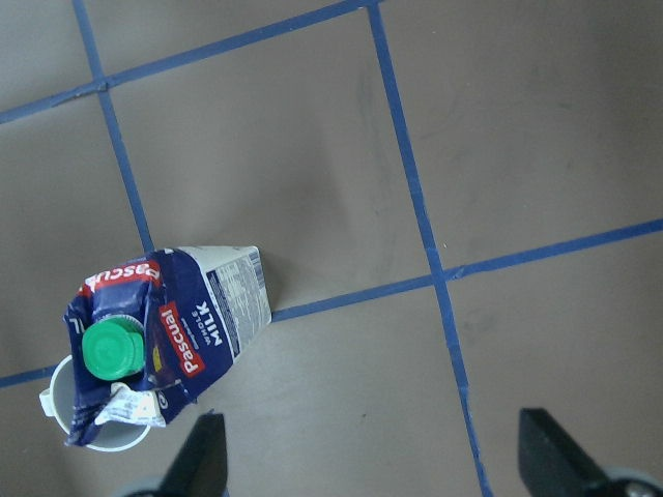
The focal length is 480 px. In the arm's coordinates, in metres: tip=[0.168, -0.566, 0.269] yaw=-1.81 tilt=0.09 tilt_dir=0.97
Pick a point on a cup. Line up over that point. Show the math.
Cup: at (116, 437)
Spot straight below the gripper: (374, 289)
Error right in the picture ≈ -0.198 m
Error up in the picture ≈ -0.100 m
Picture right, in the arm's axes = (cos(yaw), sin(yaw)) = (cos(-1.81), sin(-1.81)) = (-0.237, -0.972)
Picture up, in the arm's axes = (-sin(yaw), cos(yaw)) = (0.972, -0.237)
Move = error right × picture right + error up × picture up = -0.198 × (-0.237, -0.972) + (-0.100) × (0.972, -0.237) = (-0.050, 0.216) m
Goal = tip + move = (0.168, -0.566) + (-0.050, 0.216) = (0.118, -0.350) m
Distance to move = √((-0.050)² + 0.216²) = 0.222 m
Lined up already (within 0.02 m)? 0.222 ≥ 0.02, so no
